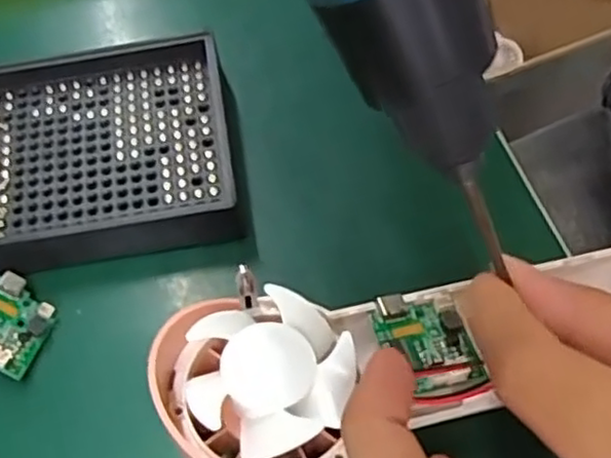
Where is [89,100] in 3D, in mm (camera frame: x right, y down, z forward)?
(-92, -55, 285)

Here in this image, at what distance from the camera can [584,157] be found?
1.313 ft

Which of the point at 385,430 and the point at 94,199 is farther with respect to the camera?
the point at 94,199

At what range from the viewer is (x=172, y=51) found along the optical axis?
11.43 inches

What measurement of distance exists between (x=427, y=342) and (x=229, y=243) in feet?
0.296

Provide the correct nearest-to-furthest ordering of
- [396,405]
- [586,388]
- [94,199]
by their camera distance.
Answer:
[586,388]
[396,405]
[94,199]

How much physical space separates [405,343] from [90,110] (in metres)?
0.163

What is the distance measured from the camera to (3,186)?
26.4 cm

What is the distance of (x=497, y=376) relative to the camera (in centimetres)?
15.7

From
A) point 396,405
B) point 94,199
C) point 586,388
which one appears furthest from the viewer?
point 94,199

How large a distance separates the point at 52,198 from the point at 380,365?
15.6 cm

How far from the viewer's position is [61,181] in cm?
26.6

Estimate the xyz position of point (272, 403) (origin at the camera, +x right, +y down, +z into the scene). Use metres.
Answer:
(-0.009, 0.047, 0.183)

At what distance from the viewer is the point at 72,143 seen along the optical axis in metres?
0.274

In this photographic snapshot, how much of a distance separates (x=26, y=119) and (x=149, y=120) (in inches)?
2.09

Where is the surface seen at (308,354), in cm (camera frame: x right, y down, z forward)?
(0.1, 3.5, 19.2)

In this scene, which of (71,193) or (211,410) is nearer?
(211,410)

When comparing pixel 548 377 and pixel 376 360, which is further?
pixel 376 360

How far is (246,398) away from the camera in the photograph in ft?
0.602

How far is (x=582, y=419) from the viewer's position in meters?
0.138

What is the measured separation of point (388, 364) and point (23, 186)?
0.170 metres

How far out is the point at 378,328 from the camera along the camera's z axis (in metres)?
0.216
